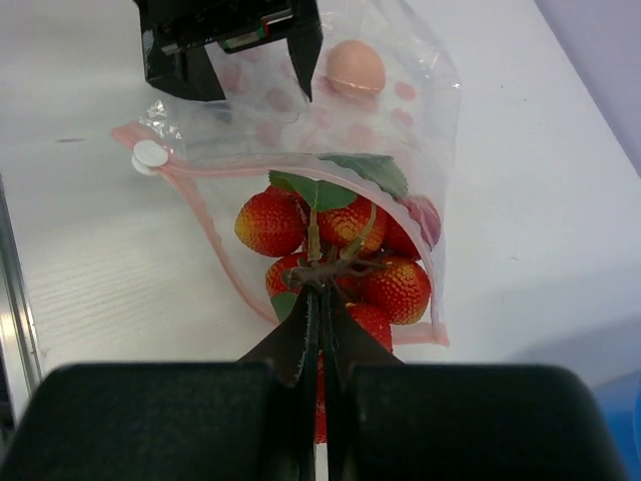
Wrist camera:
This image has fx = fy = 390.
| the pale egg seen at (356, 68)/the pink zipper strip seen at (207, 226) closer to camera | the pink zipper strip |
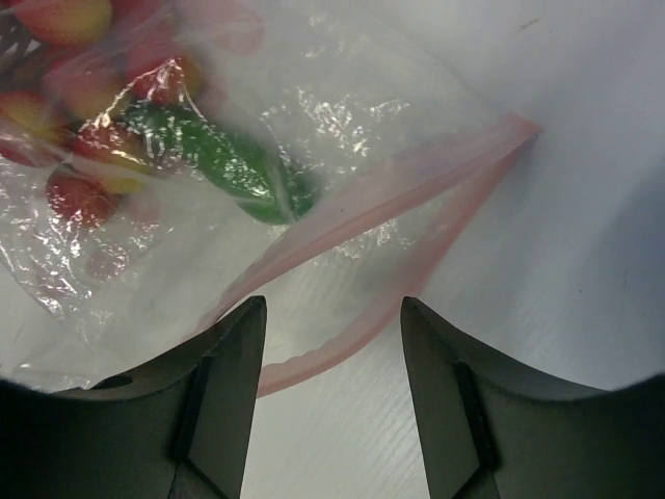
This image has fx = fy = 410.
| point (75, 263)/the green cucumber seen at (223, 161) closer to camera | the green cucumber seen at (223, 161) |
